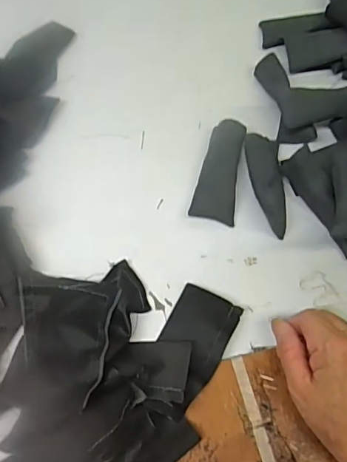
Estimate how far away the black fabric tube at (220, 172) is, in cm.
44.7
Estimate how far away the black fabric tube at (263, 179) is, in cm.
44.3
